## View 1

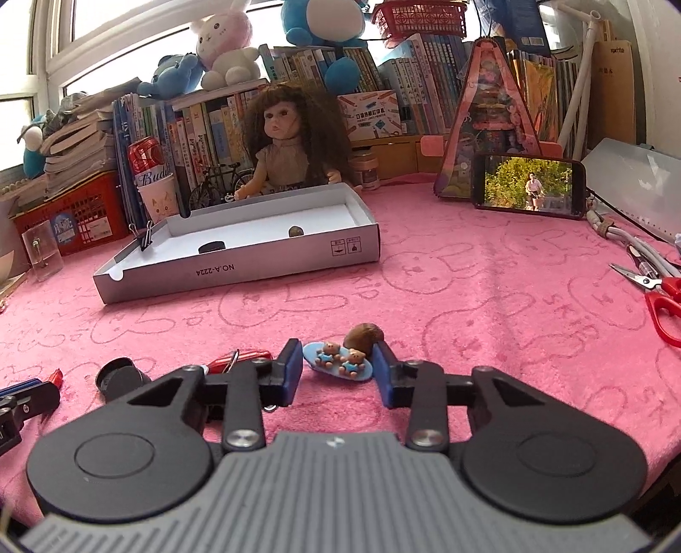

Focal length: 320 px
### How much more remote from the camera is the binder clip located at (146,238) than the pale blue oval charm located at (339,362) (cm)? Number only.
23.5

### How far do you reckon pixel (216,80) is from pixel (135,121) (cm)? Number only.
19.3

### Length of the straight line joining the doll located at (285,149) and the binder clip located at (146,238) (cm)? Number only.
27.2

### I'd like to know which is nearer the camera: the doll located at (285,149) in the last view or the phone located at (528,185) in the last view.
phone

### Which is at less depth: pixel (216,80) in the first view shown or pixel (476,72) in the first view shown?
pixel (476,72) in the first view shown

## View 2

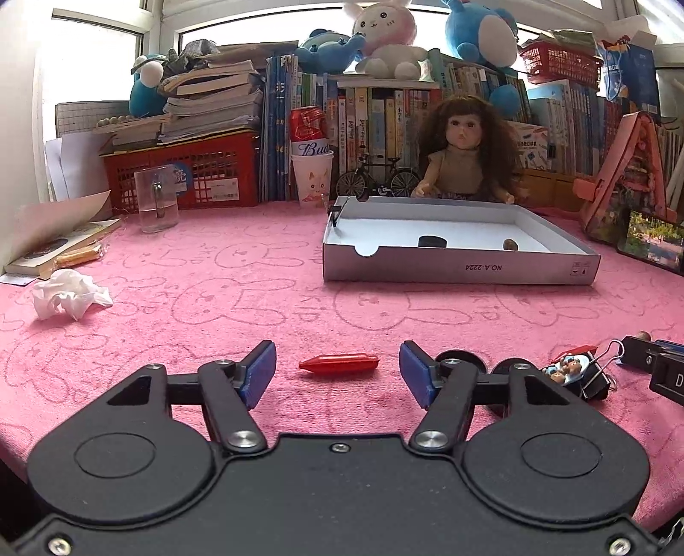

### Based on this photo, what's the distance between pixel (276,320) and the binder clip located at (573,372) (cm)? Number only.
20.7

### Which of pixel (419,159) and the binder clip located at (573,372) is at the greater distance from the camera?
pixel (419,159)

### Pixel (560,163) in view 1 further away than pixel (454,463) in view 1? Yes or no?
yes

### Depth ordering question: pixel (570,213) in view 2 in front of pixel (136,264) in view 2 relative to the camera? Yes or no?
no

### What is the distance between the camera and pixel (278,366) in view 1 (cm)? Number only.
10.3

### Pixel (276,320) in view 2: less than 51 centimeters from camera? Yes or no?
yes

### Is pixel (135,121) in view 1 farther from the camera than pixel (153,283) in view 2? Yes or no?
yes

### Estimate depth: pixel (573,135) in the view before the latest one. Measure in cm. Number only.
49.8

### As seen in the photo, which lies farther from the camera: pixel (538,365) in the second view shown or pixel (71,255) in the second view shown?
pixel (71,255) in the second view shown

